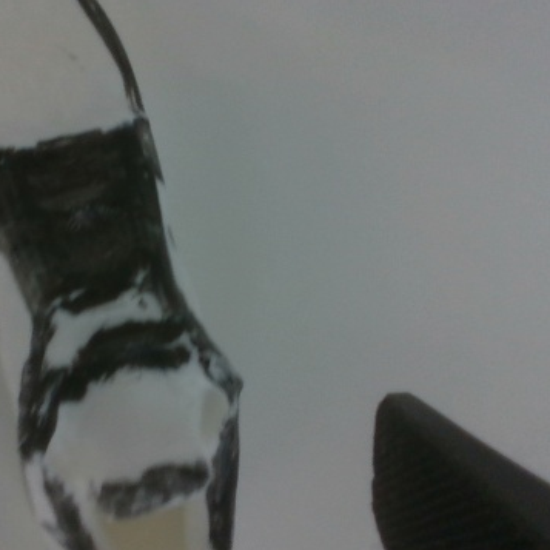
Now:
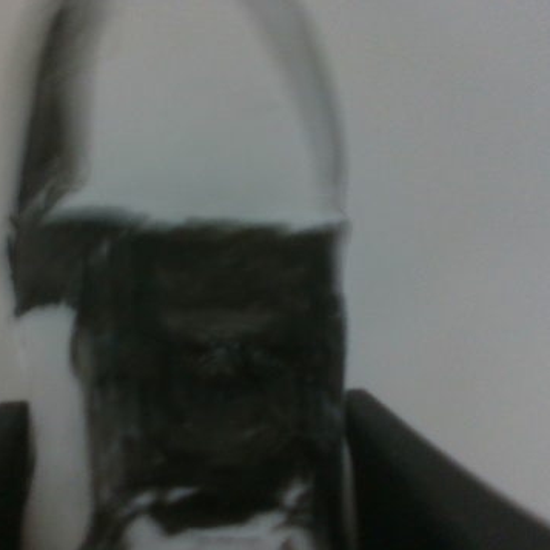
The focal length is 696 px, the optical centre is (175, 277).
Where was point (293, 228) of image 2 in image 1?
[104, 130]
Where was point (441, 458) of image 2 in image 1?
on the gripper
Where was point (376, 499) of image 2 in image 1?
on the gripper
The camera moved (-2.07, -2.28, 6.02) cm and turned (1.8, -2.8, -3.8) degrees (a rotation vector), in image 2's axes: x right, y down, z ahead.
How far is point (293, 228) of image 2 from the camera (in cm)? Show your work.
In image 1: (104, 130)
Lens distortion: small
Corrected for the turn = (104, 130) rotated by (-1.8, 2.8, 3.8) degrees = (148, 150)
Shift in x = 148 − 293 = -145 px
Pixels from centre = 148 − 175 = -27 px
Depth = (focal length × move right − pixels from centre × move ahead) ÷ shift = (696 × (-2.07) − (-27) × 6.02) ÷ (-145) = (-1440.72 − (-162.54)) ÷ (-145) = -1278.18 ÷ (-145) = 8.8 cm
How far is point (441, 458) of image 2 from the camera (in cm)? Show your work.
In image 1: it moves with the camera, so can't triangulate
Depth by eye ≈ 9.3 cm
